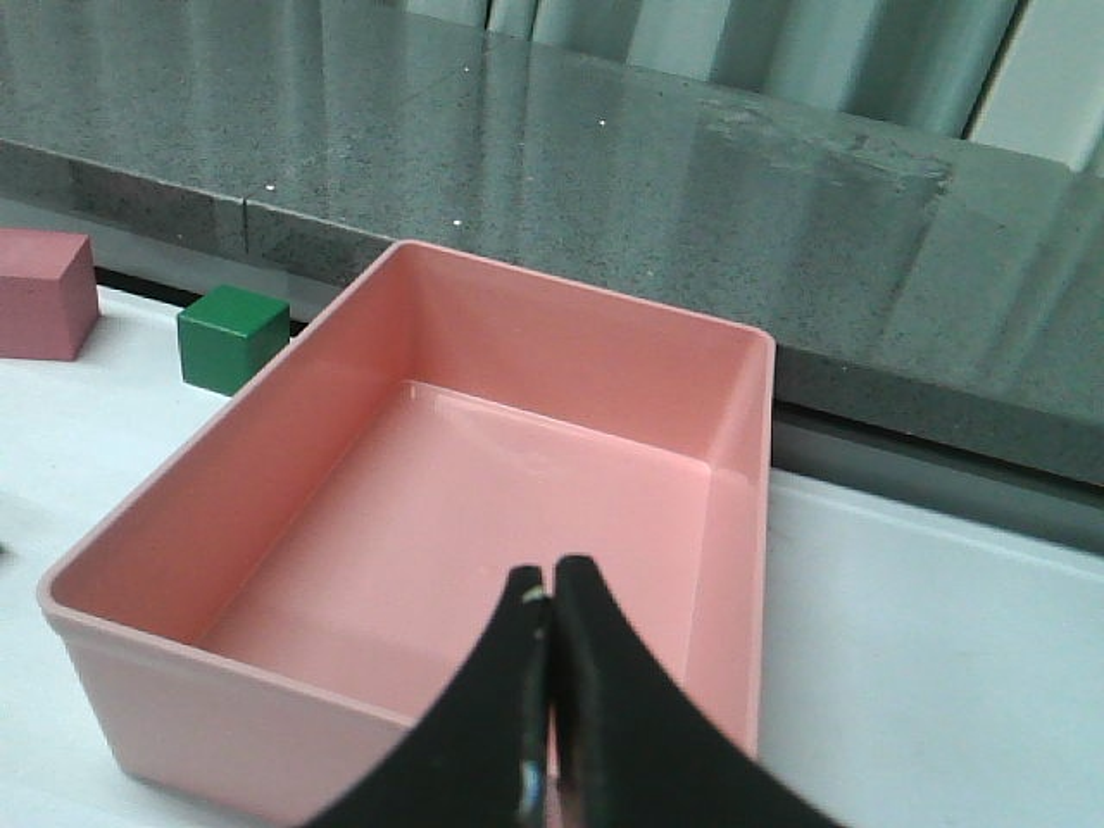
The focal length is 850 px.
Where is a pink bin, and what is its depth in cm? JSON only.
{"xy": [476, 418], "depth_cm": 55.0}
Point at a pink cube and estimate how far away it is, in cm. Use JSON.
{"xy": [47, 276], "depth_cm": 50.8}
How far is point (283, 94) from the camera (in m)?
0.740
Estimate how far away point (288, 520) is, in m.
0.444
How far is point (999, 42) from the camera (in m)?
0.980
